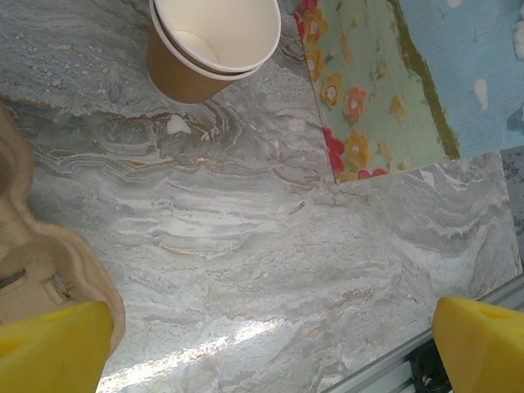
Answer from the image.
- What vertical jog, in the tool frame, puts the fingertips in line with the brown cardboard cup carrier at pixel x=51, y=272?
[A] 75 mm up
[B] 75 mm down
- B
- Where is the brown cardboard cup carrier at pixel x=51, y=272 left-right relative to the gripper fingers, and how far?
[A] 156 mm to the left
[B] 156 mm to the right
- A
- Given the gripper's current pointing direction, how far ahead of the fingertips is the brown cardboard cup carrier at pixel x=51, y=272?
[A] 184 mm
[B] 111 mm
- B
